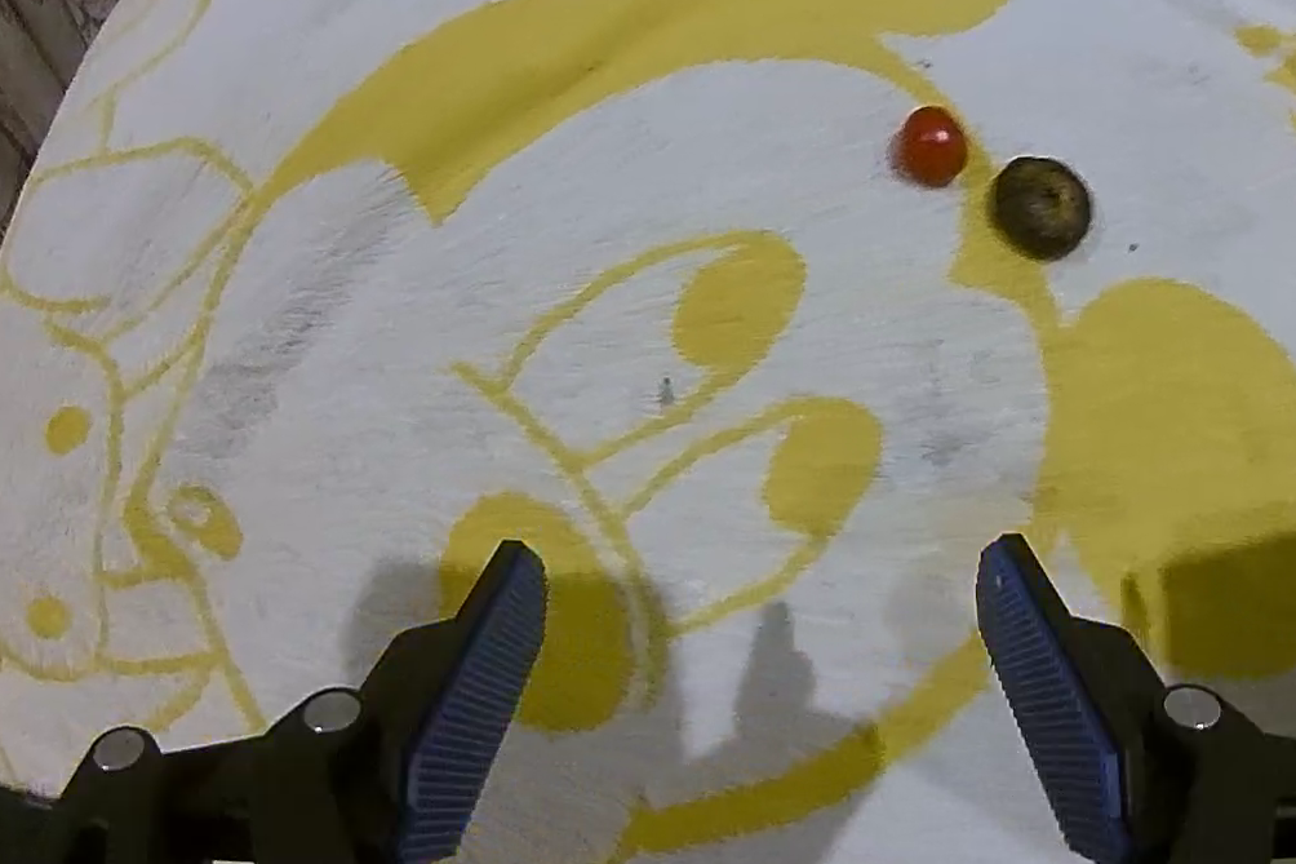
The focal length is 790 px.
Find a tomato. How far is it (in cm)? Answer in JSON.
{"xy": [928, 146], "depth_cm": 28.1}
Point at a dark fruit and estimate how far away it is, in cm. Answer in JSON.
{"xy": [1042, 208], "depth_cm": 27.4}
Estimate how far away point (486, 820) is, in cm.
19.0
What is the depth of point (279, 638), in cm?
20.2
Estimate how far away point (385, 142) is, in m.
0.27
